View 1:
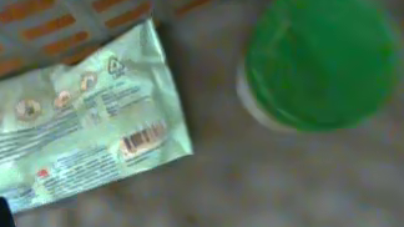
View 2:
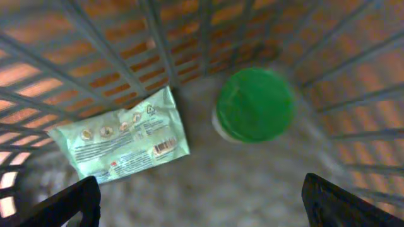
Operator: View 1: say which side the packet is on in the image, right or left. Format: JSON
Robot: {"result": "left"}
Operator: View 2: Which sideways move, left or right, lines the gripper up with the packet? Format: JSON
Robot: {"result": "left"}
